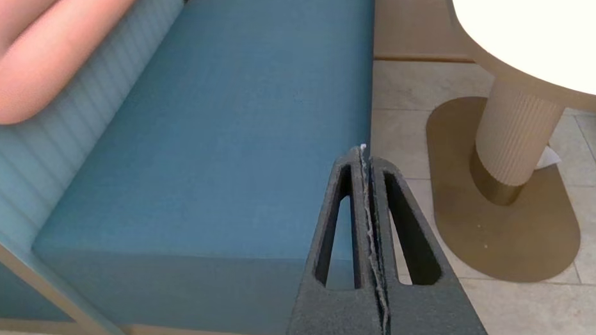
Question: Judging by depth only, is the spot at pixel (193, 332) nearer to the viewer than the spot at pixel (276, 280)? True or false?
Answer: False.

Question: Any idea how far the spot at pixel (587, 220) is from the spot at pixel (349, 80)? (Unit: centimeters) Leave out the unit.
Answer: 80.4

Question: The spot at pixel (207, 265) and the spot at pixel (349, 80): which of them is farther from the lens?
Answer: spot at pixel (349, 80)

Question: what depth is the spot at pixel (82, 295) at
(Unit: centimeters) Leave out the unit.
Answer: 70.9

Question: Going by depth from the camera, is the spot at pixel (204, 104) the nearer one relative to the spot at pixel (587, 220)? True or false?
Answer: True.

